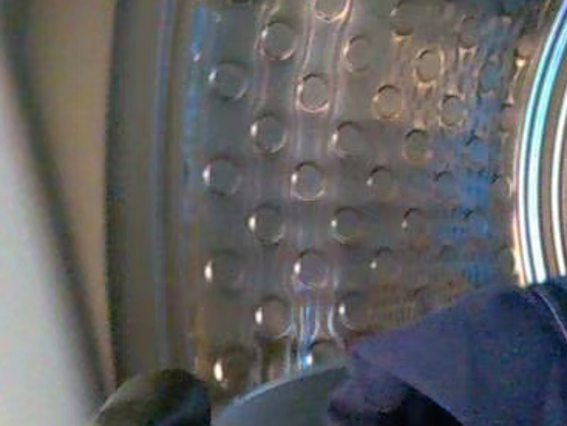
Which sits further from the lens, the surface at 478,415 or the surface at 255,261? Reply in plain English.
Answer:
Of the two, the surface at 255,261 and the surface at 478,415, the farther is the surface at 255,261.
So which is further, the surface at 346,189 or the surface at 450,182? Reply in plain English.
Answer:
From the camera's viewpoint, the farther of the surface at 346,189 and the surface at 450,182 is the surface at 450,182.
Is the surface at 473,263 nearer the camera than the surface at 365,235 is?
Answer:
no
Estimate the distance from the camera to the surface at 360,28. Reply in plain English.
Answer:
The surface at 360,28 is at a depth of 385 mm.
